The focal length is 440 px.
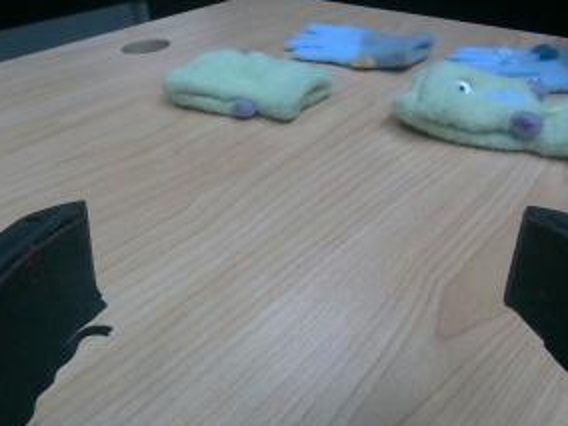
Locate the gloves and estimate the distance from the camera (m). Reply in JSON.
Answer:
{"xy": [507, 111], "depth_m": 0.249}

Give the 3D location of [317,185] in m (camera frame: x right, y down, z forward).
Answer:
(0.017, -0.015, 0.230)

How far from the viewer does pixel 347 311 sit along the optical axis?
164 millimetres

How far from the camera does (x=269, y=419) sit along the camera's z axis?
5.16 inches

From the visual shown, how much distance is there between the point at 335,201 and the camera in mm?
218

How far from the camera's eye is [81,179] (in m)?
0.241

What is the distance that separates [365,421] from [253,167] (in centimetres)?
15.0

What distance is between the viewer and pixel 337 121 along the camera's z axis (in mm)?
288

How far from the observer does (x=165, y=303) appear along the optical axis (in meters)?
0.167

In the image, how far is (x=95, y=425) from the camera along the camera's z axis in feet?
0.425

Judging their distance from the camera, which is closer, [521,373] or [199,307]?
[521,373]

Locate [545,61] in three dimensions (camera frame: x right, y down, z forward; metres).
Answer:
(0.195, -0.114, 0.332)

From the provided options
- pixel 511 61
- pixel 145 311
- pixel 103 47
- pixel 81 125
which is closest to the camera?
pixel 145 311

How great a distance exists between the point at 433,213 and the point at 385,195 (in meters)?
0.025

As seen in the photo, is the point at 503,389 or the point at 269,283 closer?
the point at 503,389

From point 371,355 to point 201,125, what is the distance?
0.197 m

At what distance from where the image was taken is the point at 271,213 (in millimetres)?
211

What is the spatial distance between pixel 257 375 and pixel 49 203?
15.2cm
